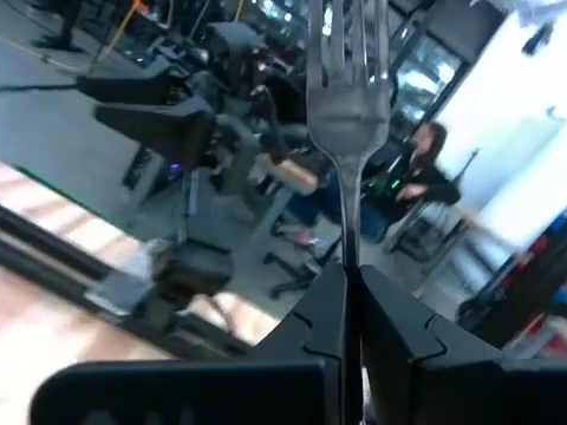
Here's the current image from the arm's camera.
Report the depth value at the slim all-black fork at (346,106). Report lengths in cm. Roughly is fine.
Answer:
About 10 centimeters.
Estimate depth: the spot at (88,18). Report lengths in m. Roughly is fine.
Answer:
About 3.80 meters.
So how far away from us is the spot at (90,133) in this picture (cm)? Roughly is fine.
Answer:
About 273 centimeters.
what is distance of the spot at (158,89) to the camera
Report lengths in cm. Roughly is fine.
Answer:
About 34 centimeters.
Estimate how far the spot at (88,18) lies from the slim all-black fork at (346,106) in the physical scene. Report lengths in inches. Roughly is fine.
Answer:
About 178 inches.
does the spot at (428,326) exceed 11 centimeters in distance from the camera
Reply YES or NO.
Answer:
NO.
